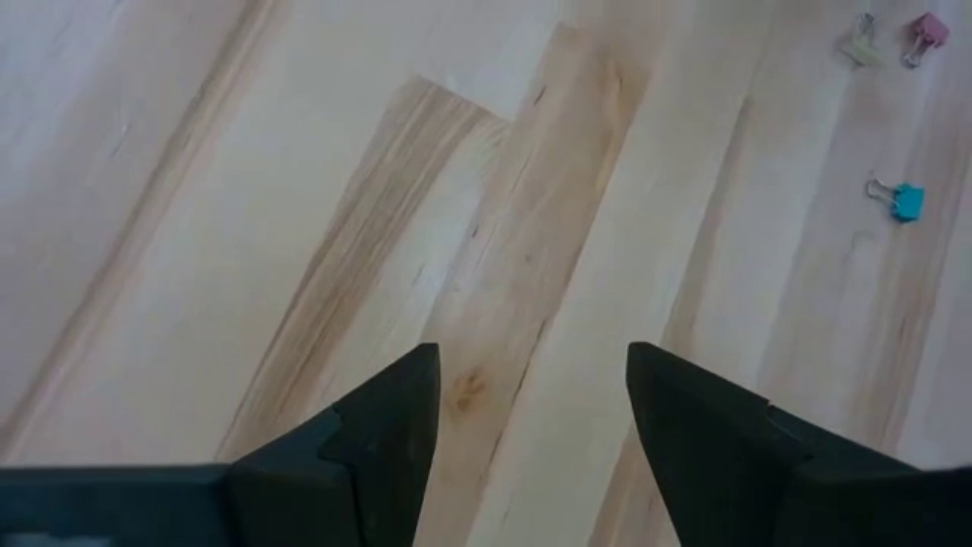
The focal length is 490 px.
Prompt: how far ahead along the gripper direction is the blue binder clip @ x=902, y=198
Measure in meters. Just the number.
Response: 0.126

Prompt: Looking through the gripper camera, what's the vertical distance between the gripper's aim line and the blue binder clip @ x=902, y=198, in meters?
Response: 0.014 up

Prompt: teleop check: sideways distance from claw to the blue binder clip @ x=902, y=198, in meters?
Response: 0.178 to the right

